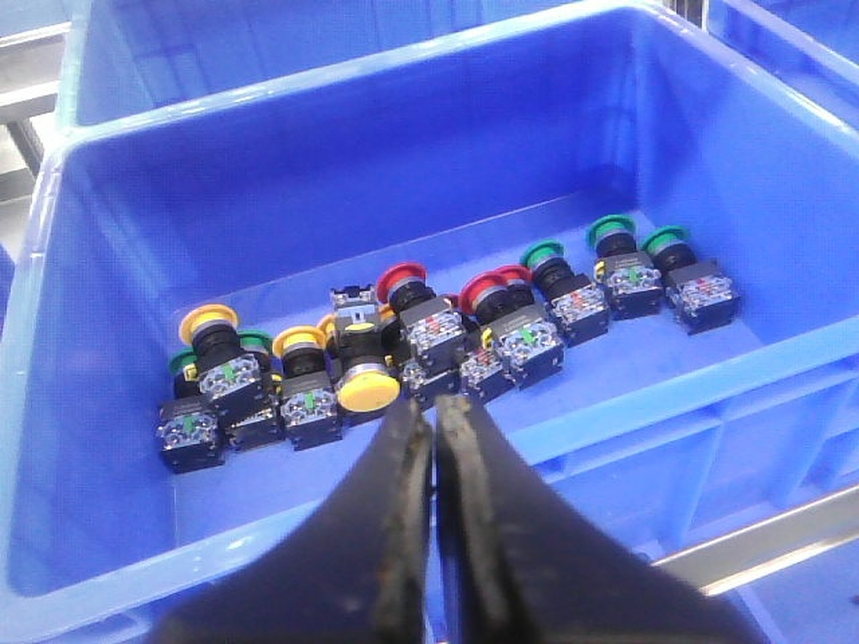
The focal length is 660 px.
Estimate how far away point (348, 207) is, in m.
0.516
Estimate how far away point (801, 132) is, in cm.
35.8
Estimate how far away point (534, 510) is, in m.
0.080
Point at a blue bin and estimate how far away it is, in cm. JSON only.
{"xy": [448, 153], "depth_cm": 51.0}
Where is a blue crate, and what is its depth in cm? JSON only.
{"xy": [803, 40], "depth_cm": 41.2}
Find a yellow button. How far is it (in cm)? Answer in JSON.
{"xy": [368, 392], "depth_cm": 40.3}
